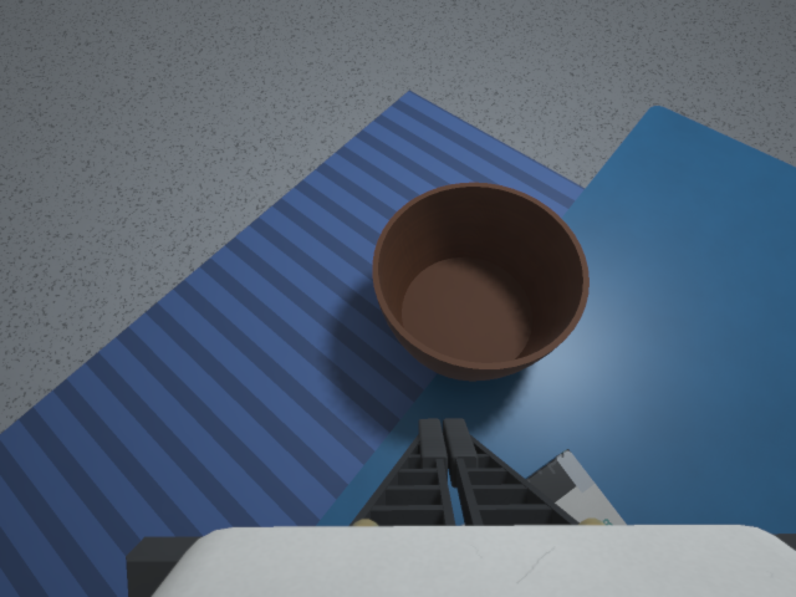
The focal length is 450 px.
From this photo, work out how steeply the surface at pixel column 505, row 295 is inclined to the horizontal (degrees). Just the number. 0
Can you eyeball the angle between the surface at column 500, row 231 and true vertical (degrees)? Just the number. 13
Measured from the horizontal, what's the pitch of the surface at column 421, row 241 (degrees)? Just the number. 77
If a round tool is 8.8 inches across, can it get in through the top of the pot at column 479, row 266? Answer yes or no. No.
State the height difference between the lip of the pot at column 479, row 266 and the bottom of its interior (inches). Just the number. 2.5
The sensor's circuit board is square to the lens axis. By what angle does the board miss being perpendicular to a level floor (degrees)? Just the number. 63
